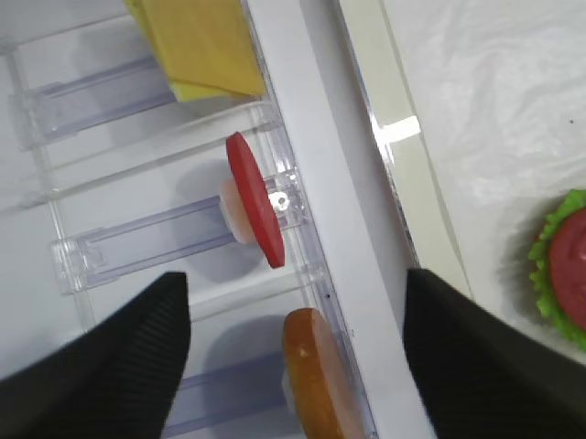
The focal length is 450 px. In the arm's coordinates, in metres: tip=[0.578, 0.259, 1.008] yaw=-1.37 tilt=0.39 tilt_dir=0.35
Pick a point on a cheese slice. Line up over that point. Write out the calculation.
Cheese slice: pixel (200, 47)
Spot straight below the gripper: (309, 240)
Error right in the image ~ -0.060 m
Error up in the image ~ 0.115 m
Image right, in the arm's axes = (cos(yaw), sin(yaw)) = (cos(-1.37), sin(-1.37)) = (0.199, -0.980)
Image up, in the arm's axes = (-sin(yaw), cos(yaw)) = (0.980, 0.199)
Move = error right * image right + error up * image up = -0.060 * (0.199, -0.980) + 0.115 * (0.980, 0.199) = (0.101, 0.082) m
Target = tip + move = (0.578, 0.259) + (0.101, 0.082) = (0.679, 0.341) m
Distance to move = sqrt(0.101**2 + 0.082**2) = 0.130 m
Lined up to begin with (within 0.02 m)? 0.130 >= 0.02, so no
